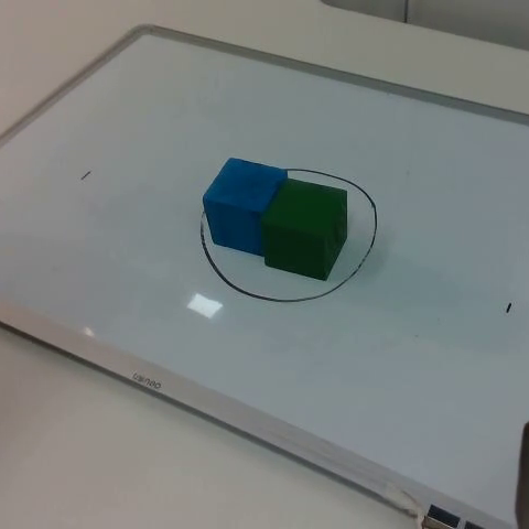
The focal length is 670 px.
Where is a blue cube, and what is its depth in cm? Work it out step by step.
Pixel: (243, 201)
Opposite edges: (225, 246), (253, 163)
Size in the image = √((253 − 225)² + (246 − 163)²) = 88 px
Physical size ≈ 6.6 cm
Distance from the camera = focal length × physical size / size in the image = 670 × 6.6 / 88 = 50.2 cm
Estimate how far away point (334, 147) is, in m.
0.598
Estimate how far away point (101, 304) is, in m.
0.493
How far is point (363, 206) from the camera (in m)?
0.545
